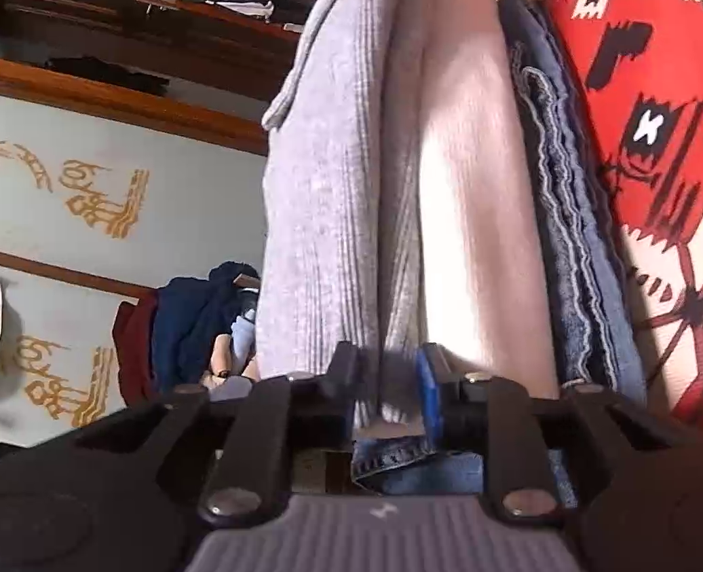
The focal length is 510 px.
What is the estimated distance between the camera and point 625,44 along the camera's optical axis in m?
0.17

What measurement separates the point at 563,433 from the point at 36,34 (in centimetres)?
396.8

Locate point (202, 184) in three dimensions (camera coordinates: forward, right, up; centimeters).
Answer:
(255.9, -79.0, 52.1)

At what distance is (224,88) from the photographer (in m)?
2.93

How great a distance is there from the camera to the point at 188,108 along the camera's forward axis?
2617 mm

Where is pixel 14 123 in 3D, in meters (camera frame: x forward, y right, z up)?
(2.219, -1.861, 0.824)

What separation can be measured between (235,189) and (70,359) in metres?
1.23

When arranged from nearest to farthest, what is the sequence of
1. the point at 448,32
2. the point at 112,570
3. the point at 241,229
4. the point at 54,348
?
the point at 112,570
the point at 448,32
the point at 54,348
the point at 241,229

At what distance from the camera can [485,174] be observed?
0.530 ft

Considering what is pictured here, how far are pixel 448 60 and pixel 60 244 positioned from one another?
2.45m

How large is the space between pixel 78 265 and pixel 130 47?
5.242 feet

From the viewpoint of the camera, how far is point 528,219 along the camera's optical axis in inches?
6.53

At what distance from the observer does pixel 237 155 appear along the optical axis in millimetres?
2693

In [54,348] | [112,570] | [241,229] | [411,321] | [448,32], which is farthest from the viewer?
[241,229]

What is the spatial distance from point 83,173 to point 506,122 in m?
2.62

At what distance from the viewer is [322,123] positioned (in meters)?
0.17

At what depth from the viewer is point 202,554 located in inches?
1.95

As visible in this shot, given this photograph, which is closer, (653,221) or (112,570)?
(112,570)

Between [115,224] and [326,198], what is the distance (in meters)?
2.45

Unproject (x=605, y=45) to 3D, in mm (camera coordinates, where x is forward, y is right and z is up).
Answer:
(186, 112, 105)

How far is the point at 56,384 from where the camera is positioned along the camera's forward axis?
6.445ft

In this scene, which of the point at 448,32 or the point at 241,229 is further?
the point at 241,229

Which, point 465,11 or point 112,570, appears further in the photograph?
point 465,11
